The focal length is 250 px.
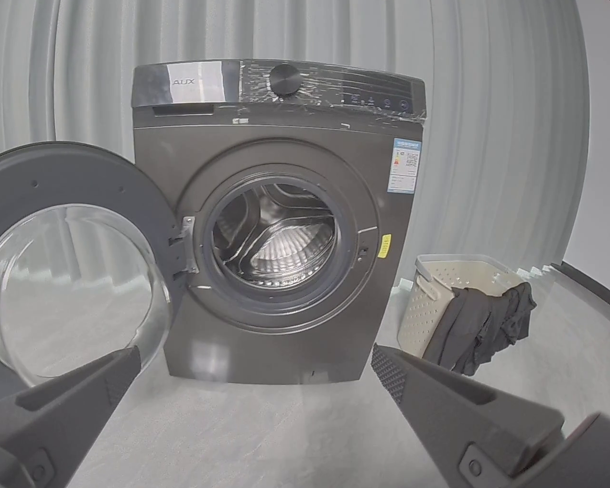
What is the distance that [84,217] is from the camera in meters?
0.257

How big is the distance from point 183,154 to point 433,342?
32.06 inches

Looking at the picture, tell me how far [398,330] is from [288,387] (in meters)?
0.488

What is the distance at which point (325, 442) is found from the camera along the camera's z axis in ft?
1.854

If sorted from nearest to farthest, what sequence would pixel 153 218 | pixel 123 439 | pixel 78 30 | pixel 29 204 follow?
pixel 29 204, pixel 153 218, pixel 123 439, pixel 78 30

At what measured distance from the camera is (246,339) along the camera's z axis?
607mm

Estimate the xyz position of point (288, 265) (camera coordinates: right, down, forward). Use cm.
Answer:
(-4.8, 6.4, 74.3)

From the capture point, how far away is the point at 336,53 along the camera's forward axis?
2.633 feet

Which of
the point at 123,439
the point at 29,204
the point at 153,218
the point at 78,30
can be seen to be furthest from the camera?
the point at 78,30

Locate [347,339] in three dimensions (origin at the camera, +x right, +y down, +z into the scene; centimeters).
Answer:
(11.8, 25.4, 65.9)

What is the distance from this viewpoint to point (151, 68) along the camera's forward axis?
335mm

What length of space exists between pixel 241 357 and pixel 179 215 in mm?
417

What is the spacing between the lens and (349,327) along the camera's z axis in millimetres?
643

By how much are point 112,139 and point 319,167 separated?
91.8cm

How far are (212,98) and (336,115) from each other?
23.0 centimetres

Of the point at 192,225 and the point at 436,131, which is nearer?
the point at 192,225

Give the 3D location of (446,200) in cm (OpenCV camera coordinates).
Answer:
(69.8, -19.6, 115.8)

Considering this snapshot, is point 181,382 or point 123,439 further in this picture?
point 181,382

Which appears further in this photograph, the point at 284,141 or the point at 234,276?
the point at 234,276

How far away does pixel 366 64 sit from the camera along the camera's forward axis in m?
0.878

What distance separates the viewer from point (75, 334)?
66.8cm

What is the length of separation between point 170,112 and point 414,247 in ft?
4.140

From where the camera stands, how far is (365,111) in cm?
43.3
